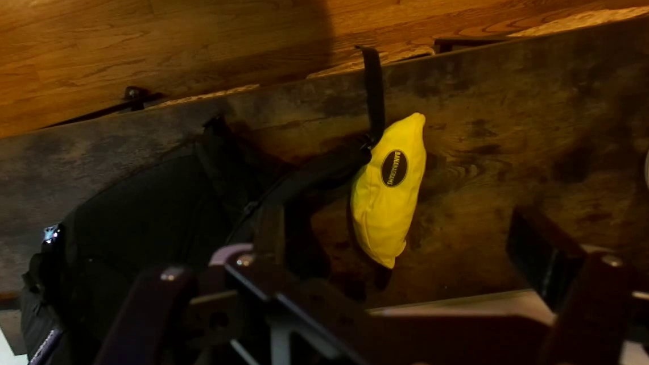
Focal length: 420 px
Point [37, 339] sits 18.8 inches from the camera.
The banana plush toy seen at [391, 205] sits 20.7 inches from the camera.
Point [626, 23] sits 19.6 inches from the camera.
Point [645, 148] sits 21.4 inches from the camera.
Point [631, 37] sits 19.8 inches from the camera.
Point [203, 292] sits 4.4 inches from the camera.
